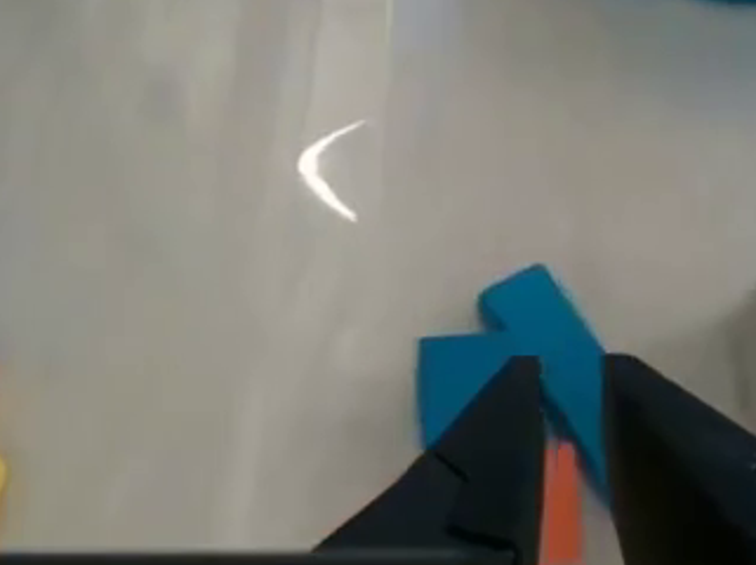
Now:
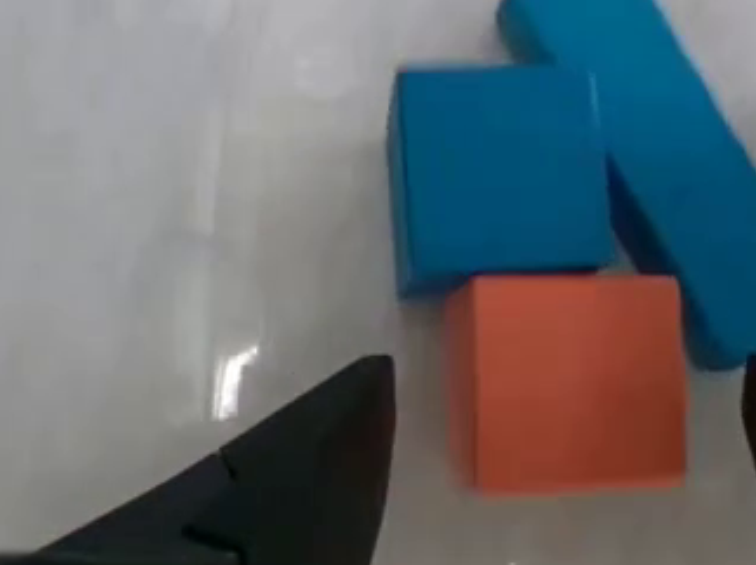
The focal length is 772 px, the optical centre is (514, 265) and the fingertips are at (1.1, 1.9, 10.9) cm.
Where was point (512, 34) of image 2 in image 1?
[485, 315]
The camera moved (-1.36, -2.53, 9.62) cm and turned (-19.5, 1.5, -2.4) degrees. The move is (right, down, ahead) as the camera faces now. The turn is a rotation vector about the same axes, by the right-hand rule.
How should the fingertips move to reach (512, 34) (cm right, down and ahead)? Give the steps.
Same point in image 1: (485, 315)
Lens distortion: small
With the camera's turn undone = (485, 315) rotated by (19.5, -1.5, 2.4) degrees = (467, 45)
Parallax in x = 467 - 512 = -45 px
Pixels from centre = 467 - 514 = -47 px
Depth = (focal length * move right - pixels from centre * move ahead) / parallax = (772 * (-1.36) - (-47) * 9.62) / (-45) = (-1049.92 - (-452.14)) / (-45) = -597.78 / (-45) = 13.3 cm
Right of the camera = (x - centre x) * depth / focal length = (512 - 514) * 13.3 / 772 = 0.0 cm
Down from the camera = (y - centre y) * depth / focal length = (34 - 265) * 13.3 / 772 = -4.0 cm
From the fingertips = (right, down, depth) - fingertips = (0.0, -4.0, 13.3) - (1.1, 1.9, 10.9) = (-1.1, -5.9, 2.4) cm
Between the fingers? no
